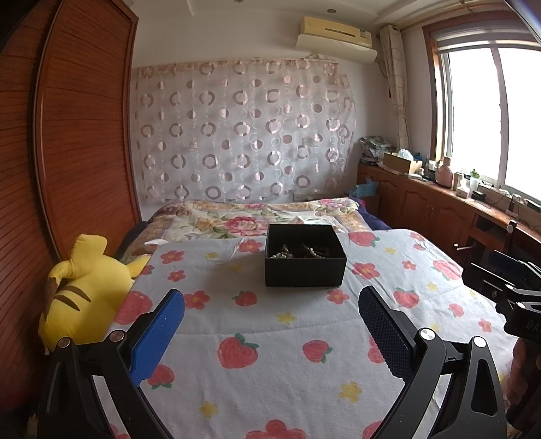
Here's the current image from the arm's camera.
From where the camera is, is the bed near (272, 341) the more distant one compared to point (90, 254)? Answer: no
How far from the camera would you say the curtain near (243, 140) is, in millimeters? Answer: 2014 millimeters
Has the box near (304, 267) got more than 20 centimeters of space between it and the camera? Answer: yes
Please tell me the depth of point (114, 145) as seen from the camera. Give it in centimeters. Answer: 88.9 centimeters
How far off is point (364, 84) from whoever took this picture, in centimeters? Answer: 193.1 centimeters
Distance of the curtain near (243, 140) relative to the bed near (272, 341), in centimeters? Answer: 201.6 centimeters
